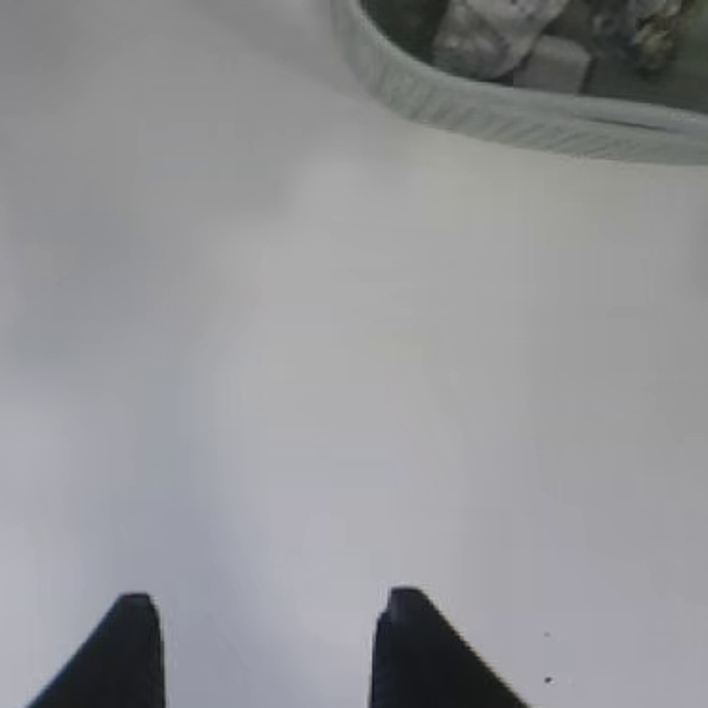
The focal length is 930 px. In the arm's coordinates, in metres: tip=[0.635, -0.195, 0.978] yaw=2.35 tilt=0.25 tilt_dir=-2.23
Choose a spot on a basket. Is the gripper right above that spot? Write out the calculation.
Basket: pixel (376, 46)
Spot straight below the gripper: (271, 400)
Error right in the picture: about 0.024 m
Error up in the picture: about 0.091 m
Picture right, in the arm's axes = (cos(yaw), sin(yaw)) = (cos(2.35), sin(2.35)) = (-0.703, 0.711)
Picture up, in the arm's axes = (-sin(yaw), cos(yaw)) = (-0.711, -0.703)
Move = error right * picture right + error up * picture up = 0.024 * (-0.703, 0.711) + 0.091 * (-0.711, -0.703) = (-0.082, -0.047) m
New position = tip + move = (0.635, -0.195) + (-0.082, -0.047) = (0.553, -0.242) m
Distance to move = sqrt((-0.082)^2 + (-0.047)^2) = 0.095 m
Lined up (within 0.02 m)? 0.095 >= 0.02, so no
